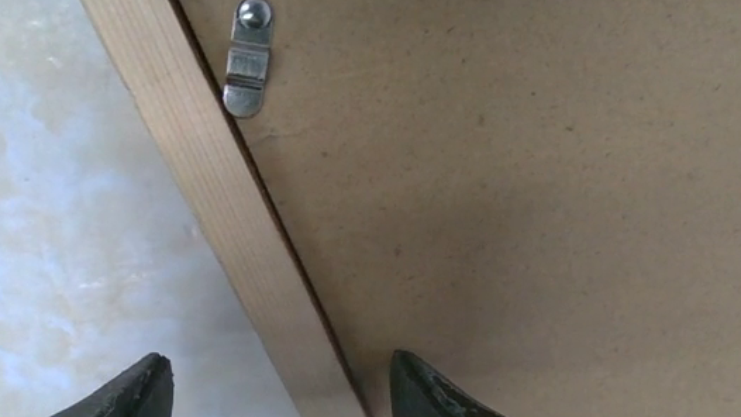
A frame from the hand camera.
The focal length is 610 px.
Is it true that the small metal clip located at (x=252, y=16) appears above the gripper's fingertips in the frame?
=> yes
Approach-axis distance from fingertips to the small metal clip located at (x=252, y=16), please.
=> 1.6 inches
